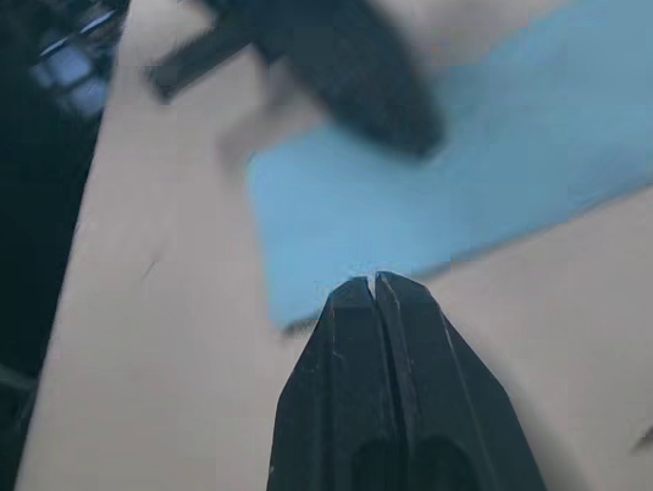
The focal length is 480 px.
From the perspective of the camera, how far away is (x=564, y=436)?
95 mm

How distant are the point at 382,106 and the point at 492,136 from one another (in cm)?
3.3

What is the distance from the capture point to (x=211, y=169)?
185mm

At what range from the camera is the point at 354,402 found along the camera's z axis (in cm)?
6.3

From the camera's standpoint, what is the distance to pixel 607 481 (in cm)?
8.8

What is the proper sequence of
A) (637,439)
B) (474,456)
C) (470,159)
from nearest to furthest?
(474,456)
(637,439)
(470,159)

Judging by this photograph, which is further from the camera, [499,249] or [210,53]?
[210,53]

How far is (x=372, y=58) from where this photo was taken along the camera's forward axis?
0.140 meters

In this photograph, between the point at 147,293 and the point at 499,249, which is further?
the point at 147,293

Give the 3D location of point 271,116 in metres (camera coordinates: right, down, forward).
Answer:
(-0.021, -0.050, 0.185)

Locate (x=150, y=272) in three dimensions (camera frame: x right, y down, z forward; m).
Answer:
(-0.062, 0.010, 0.168)

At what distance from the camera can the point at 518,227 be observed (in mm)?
119

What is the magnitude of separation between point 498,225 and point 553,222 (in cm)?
1.3

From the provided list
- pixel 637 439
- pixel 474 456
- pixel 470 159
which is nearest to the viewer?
pixel 474 456

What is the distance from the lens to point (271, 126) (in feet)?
0.599

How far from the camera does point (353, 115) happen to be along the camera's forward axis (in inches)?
5.51

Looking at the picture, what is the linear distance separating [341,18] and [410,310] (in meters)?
0.106

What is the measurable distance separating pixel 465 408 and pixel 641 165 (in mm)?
89

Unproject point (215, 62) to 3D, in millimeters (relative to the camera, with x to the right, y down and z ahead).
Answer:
(-39, -63, 165)

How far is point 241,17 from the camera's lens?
0.516 feet

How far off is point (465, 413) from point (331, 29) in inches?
4.80

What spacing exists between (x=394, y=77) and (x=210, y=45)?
0.068 metres
